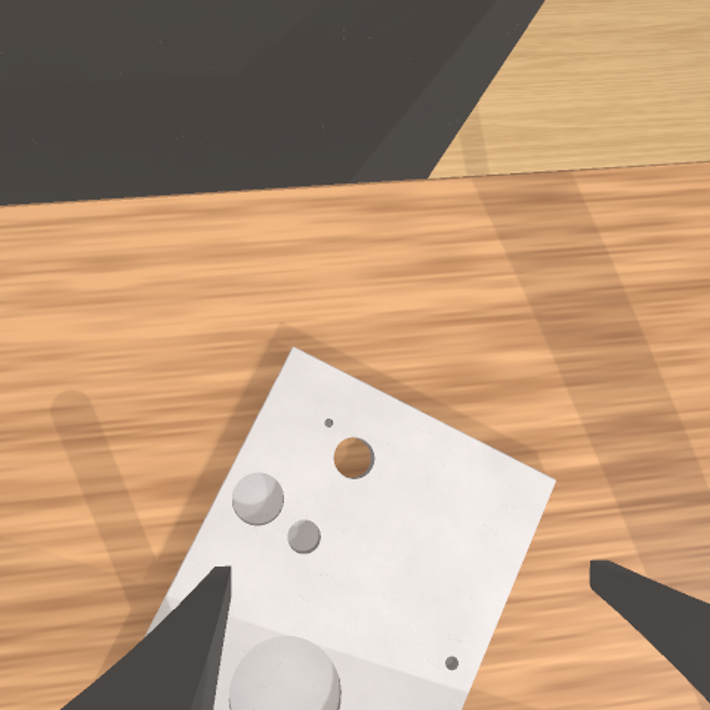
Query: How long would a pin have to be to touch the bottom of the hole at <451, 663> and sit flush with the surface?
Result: 0.007 metres
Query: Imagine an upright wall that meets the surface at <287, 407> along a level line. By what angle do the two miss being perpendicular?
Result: 0 deg
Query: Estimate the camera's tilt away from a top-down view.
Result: 13 deg
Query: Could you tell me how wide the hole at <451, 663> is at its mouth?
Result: 0.006 metres
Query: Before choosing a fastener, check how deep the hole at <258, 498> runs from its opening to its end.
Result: 0.006 metres
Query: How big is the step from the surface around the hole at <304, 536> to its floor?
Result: 0.008 metres
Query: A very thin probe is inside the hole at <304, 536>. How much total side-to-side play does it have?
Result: 0.016 metres
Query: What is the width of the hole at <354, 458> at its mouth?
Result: 0.020 metres
